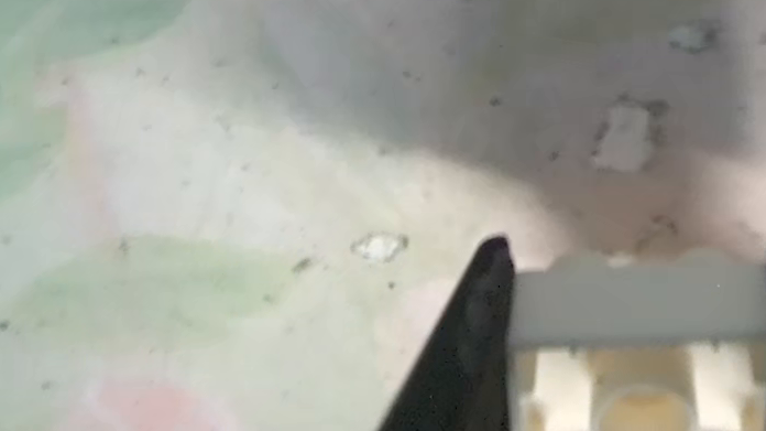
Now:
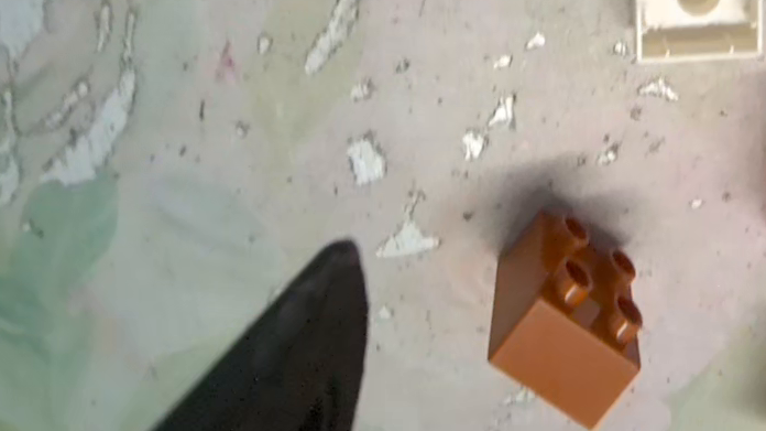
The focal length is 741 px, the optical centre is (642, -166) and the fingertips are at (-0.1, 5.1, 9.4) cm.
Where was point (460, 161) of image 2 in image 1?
[760, 215]
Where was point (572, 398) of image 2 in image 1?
out of view
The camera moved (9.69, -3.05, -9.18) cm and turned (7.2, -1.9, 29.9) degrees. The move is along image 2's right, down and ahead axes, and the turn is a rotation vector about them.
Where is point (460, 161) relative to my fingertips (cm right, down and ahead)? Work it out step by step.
In image 1: (760, 215)
Lens distortion: small
Without the rotation = (760, 215) rotated by (-7.2, 1.9, -29.9) degrees = (1007, 213)
Shift in x = 1007 - 460 = 547 px
Pixels from centre = 1007 - 642 = 365 px
Depth = (focal length * move right - pixels from centre * move ahead) / shift = (741 * 9.69 - 365 * (-9.18)) / 547 = (7180.29 - (-3350.7)) / 547 = 10530.99 / 547 = 19.3 cm
Right of the camera: about -4.7 cm
Down from the camera: about 7.8 cm
From the fingertips = (right, down, depth) - fingertips = (-4.7, 7.8, 19.3) - (-0.1, 5.1, 9.4) = (-4.6, 2.7, 9.9) cm
Is that point where the fingertips would close? no
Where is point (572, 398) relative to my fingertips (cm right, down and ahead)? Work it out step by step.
In image 1: out of view, so can't triangulate
Depth by eye: about 17.7 cm
Right of the camera: about -1.6 cm
Down from the camera: about 12.5 cm
From the fingertips = (right, down, depth) - fingertips = (-1.6, 12.5, 17.7) - (-0.1, 5.1, 9.4) = (-1.5, 7.4, 8.3) cm
Is that point where the fingertips would close? no
